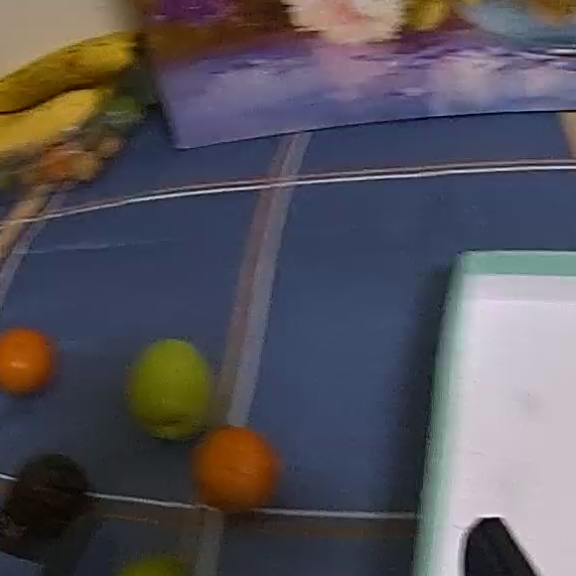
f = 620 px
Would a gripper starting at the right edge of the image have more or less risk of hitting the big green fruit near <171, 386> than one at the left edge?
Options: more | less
less
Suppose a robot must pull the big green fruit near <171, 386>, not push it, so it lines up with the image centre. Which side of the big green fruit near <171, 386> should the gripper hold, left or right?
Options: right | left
right
